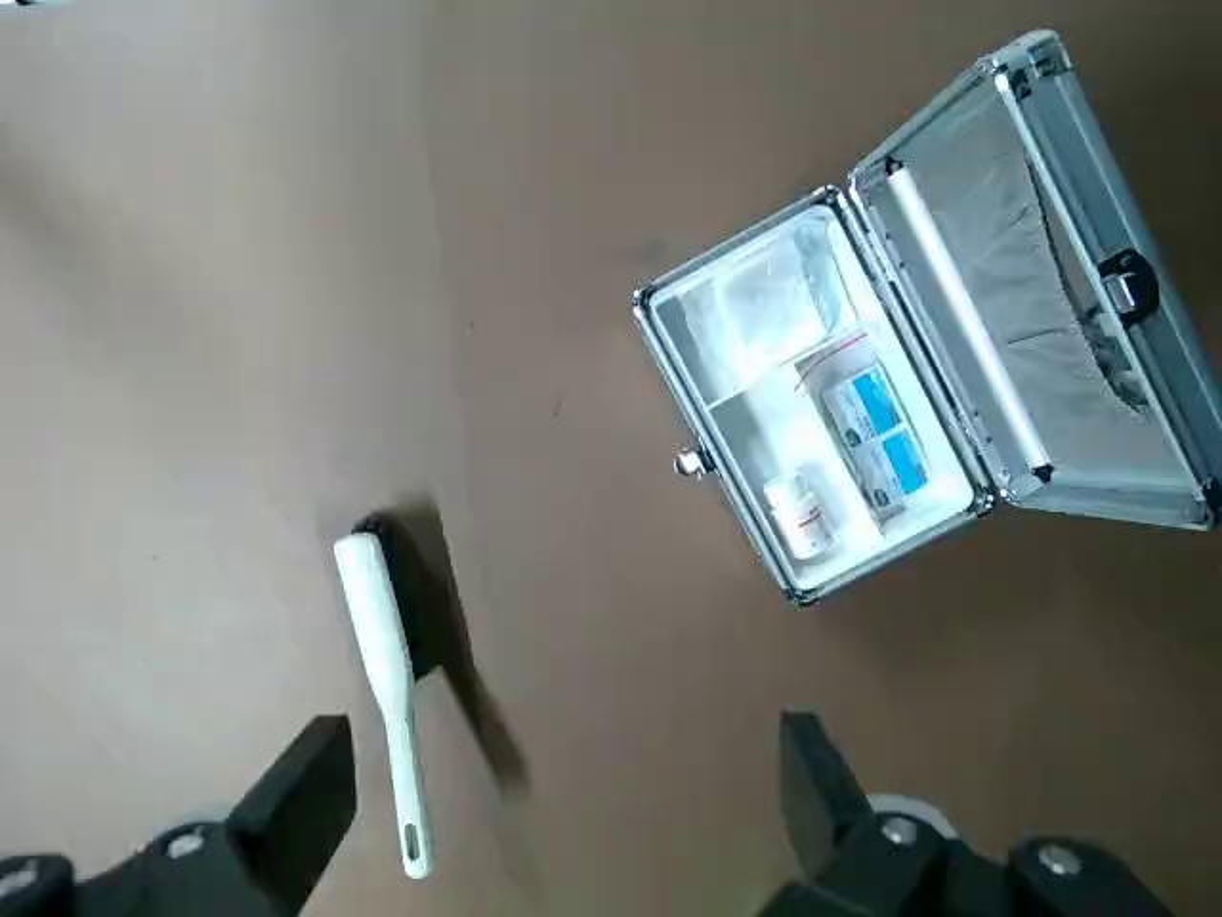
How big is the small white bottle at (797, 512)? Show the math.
Real size: about 6.1 cm
Edge pixels: (783, 477), (816, 556)
Apparent size = sqrt((816 - 783)^2 + (556 - 477)^2) = 86 px
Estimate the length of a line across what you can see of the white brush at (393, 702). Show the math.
Real size: about 27.8 cm
Edge pixels: (356, 533), (431, 873)
Apparent size = sqrt((431 - 356)^2 + (873 - 533)^2) = 348 px
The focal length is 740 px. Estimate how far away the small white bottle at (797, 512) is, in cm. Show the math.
Distance from the camera = focal length * real size / apparent size = 740 * 6.1 / 86 = 52.5 cm
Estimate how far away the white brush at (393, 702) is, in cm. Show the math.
Distance from the camera = focal length * real size / apparent size = 740 * 27.8 / 348 = 59.1 cm
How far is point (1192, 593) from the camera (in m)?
0.621
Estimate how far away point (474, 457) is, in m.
0.632
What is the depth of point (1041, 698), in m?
0.634
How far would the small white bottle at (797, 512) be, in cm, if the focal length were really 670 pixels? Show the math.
Distance from the camera = focal length * real size / apparent size = 670 * 6.1 / 86 = 47.5 cm
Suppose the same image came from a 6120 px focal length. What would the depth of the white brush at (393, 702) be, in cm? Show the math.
Distance from the camera = focal length * real size / apparent size = 6120 * 27.8 / 348 = 488.9 cm
